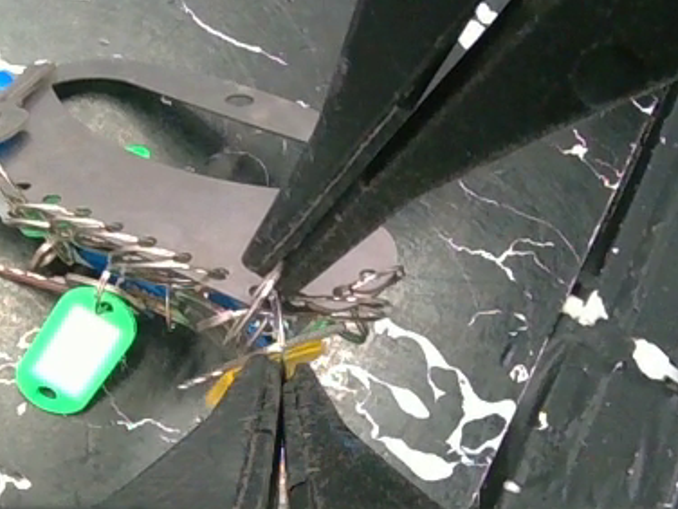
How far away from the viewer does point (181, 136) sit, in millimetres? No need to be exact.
253

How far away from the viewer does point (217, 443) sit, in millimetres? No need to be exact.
97

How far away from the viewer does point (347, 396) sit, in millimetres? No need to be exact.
251

